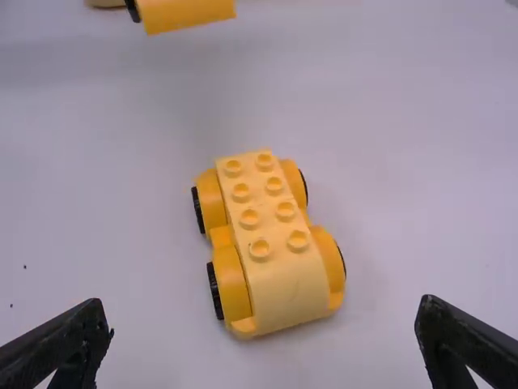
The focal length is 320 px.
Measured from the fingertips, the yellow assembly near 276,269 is 0.032 metres away.
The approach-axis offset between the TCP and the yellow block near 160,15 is 0.052 metres.
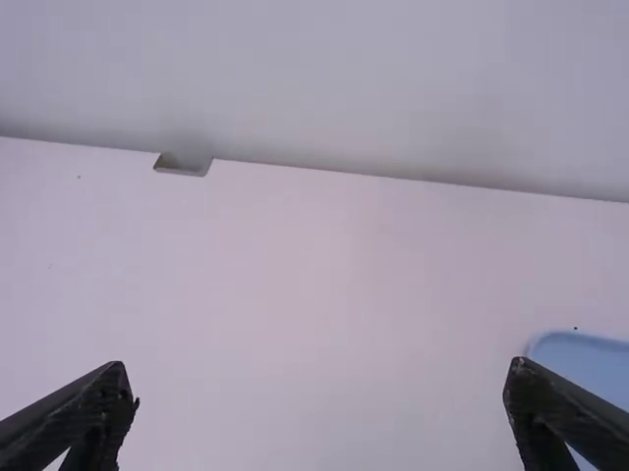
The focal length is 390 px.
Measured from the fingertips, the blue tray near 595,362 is 0.315 metres away.
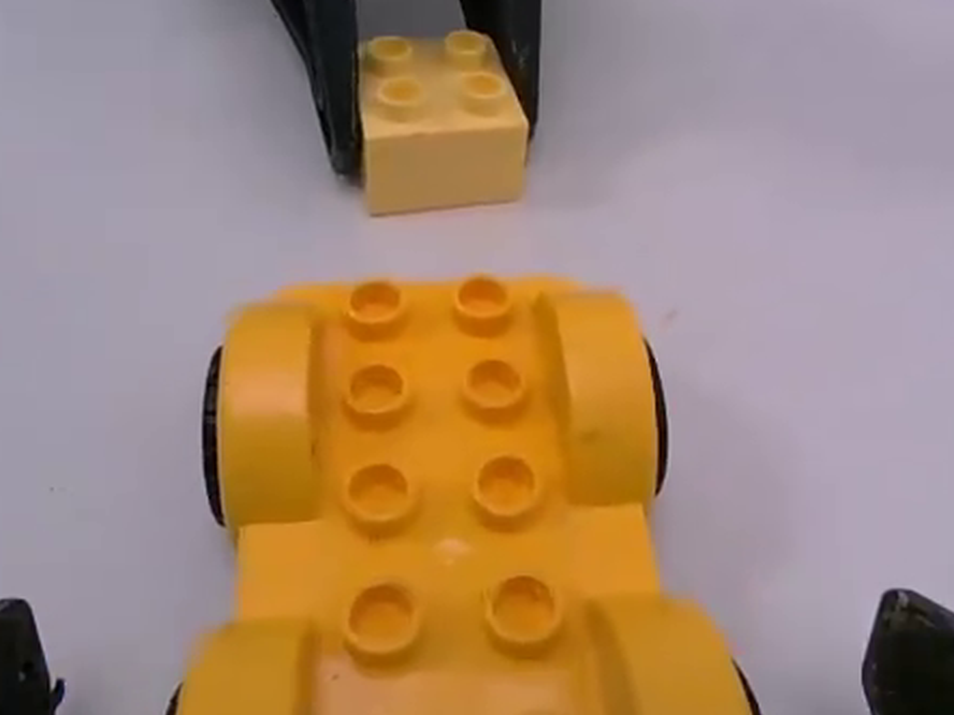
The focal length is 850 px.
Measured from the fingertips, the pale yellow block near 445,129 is 0.100 metres away.
